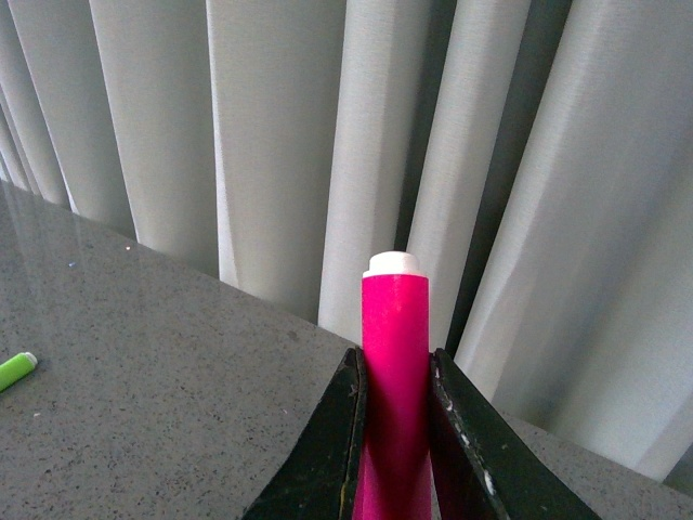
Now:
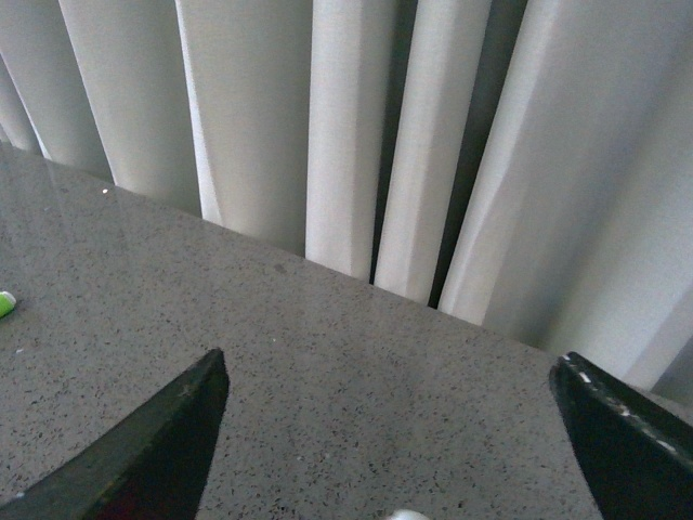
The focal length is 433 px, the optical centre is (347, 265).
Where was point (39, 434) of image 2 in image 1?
[50, 507]
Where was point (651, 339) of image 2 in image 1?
[662, 430]
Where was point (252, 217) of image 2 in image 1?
[268, 280]
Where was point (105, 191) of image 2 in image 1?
[128, 248]
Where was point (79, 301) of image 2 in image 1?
[97, 363]
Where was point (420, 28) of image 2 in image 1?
[438, 130]
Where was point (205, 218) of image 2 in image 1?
[222, 280]
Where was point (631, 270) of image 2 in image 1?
[640, 359]
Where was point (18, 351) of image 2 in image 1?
[36, 415]
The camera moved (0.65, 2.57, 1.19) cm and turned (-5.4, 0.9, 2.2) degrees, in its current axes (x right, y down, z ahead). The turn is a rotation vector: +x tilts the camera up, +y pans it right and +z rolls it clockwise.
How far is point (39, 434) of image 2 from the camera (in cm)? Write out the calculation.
In image 1: (50, 507)
Lens distortion: small
Corrected for the turn = (50, 507) rotated by (5.4, -0.9, -2.2) degrees = (63, 469)
Shift in y = 469 - 434 = 35 px
Pixels from centre = 469 - 265 = 204 px
Depth = (focal length * move down - pixels from centre * move ahead) / shift = (433 * 2.57 - 204 * 1.19) / 35 = (1112.81 - 242.76) / 35 = 870.05 / 35 = 24.9 cm
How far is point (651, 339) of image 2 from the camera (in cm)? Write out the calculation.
In image 1: (662, 430)
Lens distortion: small
Corrected for the turn = (662, 430) rotated by (5.4, -0.9, -2.2) degrees = (648, 372)
Shift in y = 372 - 339 = 33 px
Pixels from centre = 372 - 265 = 107 px
Depth = (focal length * move down - pixels from centre * move ahead) / shift = (433 * 2.57 - 107 * 1.19) / 33 = (1112.81 - 127.33) / 33 = 985.48 / 33 = 29.9 cm
